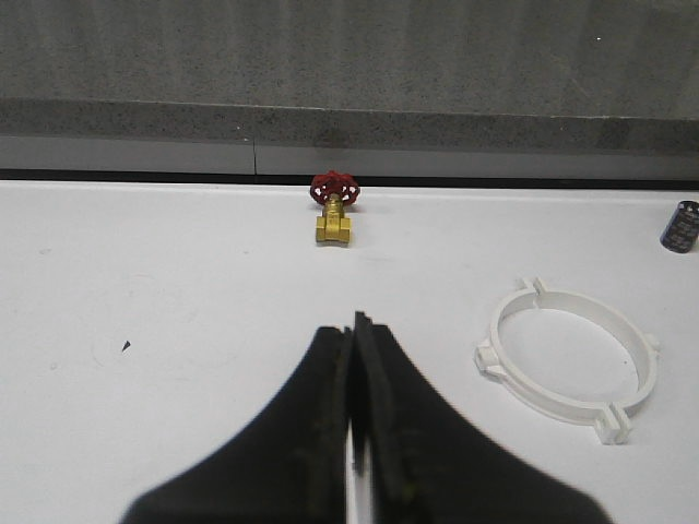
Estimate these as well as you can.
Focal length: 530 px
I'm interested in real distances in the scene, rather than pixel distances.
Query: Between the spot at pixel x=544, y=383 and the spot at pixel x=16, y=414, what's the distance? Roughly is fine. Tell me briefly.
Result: Around 385 mm.
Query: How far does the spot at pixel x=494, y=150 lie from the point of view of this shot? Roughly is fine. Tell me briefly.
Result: 606 mm, roughly.
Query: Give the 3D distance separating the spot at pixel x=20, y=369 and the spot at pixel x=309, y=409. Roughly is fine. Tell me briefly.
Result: It's about 407 mm.
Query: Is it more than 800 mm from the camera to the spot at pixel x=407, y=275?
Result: no
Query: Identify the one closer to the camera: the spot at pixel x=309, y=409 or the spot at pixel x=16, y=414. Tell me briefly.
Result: That would be the spot at pixel x=309, y=409.
